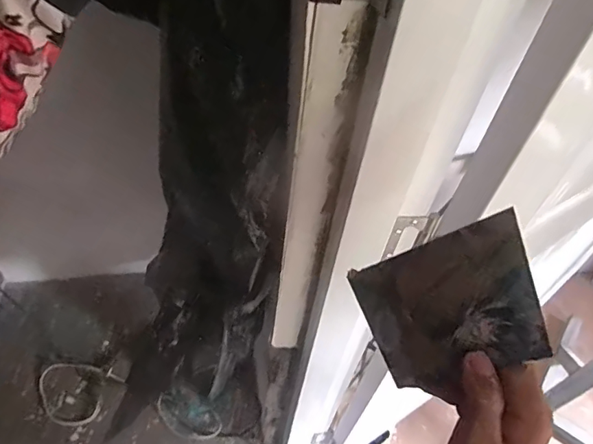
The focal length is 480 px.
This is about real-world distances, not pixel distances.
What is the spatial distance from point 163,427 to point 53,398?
0.343 meters

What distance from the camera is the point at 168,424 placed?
1.373 metres

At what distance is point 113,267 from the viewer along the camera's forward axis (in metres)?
1.686

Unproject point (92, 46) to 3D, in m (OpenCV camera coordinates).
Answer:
(-0.555, -0.480, 1.308)

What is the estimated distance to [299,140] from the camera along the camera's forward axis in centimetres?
47.1

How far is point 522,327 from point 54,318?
156.1 centimetres

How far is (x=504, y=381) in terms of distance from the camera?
0.322 m

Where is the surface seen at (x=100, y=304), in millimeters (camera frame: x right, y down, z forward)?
(-651, 275, 1593)

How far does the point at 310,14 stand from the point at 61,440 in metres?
1.415

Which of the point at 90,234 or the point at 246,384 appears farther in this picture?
the point at 90,234

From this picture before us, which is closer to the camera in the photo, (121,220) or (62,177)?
(62,177)

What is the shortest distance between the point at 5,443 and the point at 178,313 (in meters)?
0.833

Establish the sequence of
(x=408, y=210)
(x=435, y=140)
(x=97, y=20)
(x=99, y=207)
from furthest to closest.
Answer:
(x=99, y=207)
(x=97, y=20)
(x=408, y=210)
(x=435, y=140)

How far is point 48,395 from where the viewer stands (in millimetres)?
1413

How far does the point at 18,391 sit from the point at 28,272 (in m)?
0.362

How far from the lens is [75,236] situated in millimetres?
1589

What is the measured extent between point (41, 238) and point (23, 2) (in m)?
1.463

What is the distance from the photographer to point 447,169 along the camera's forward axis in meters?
0.480

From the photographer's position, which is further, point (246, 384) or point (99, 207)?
point (99, 207)

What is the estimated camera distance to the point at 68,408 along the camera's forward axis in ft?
4.577

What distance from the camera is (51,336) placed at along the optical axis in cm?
151.3

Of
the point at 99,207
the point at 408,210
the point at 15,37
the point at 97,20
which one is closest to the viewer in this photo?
the point at 15,37

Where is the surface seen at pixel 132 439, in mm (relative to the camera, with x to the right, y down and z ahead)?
(-460, 610, 1343)
